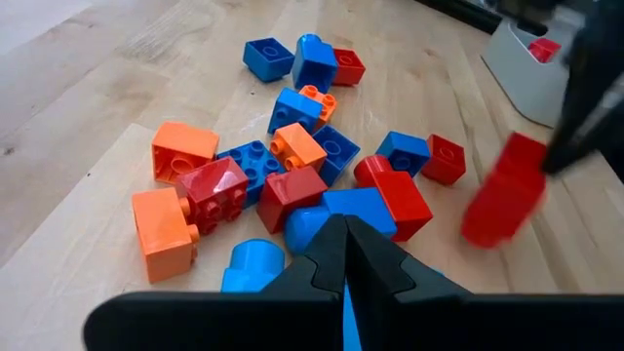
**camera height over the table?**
16.4 cm

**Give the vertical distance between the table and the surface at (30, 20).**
0.0 cm

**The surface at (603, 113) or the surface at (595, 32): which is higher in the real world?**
the surface at (595, 32)

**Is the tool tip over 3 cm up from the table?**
yep

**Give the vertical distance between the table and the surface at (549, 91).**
4.4 cm

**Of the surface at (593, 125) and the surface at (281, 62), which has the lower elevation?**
the surface at (281, 62)

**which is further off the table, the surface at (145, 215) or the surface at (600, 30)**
the surface at (600, 30)

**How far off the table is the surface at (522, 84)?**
2.9 cm

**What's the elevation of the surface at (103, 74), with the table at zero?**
0.0 cm

